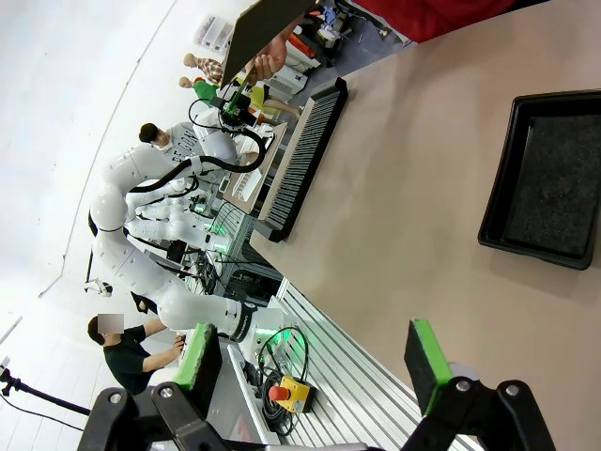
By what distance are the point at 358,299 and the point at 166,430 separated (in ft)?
1.474

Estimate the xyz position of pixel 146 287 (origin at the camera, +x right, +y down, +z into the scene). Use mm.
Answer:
(-430, 150, 856)

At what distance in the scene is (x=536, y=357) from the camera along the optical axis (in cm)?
24.5

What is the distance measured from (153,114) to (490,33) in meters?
5.009

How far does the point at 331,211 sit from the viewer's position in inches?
28.31

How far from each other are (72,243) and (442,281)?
18.459 ft

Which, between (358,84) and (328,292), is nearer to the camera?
(328,292)

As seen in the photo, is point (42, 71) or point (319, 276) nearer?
point (319, 276)

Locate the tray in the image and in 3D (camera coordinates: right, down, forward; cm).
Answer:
(549, 178), at (26.2, -5.8, 28.7)

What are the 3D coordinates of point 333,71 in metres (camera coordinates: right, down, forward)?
(0.371, -1.878, 3.636)

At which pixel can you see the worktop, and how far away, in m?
(404, 236), 0.485 m

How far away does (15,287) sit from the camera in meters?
3.421

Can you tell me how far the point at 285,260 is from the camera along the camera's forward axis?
844 mm

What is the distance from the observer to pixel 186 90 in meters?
4.574

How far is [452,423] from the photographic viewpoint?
87 mm

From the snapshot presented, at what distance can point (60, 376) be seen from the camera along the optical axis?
8.695 feet

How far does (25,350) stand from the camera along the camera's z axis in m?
2.603

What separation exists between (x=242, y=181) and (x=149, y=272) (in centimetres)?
144.8

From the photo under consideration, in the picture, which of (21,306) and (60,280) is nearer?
(21,306)
